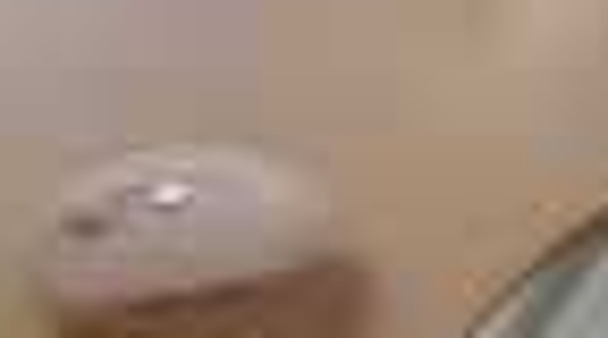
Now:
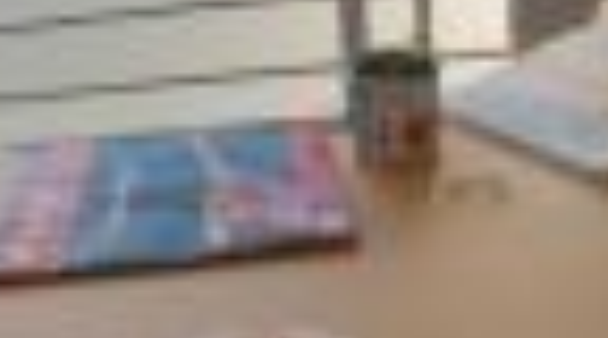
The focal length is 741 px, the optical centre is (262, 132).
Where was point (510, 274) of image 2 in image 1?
out of view
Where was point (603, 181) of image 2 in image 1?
out of view
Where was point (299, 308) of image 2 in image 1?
out of view
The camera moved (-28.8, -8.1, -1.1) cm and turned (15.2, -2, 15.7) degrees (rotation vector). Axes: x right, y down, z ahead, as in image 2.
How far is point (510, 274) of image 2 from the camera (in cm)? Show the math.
In image 1: out of view, so can't triangulate
Depth by eye ≈ 46.7 cm
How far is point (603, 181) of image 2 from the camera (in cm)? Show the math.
In image 1: out of view, so can't triangulate
Depth by eye ≈ 54.9 cm
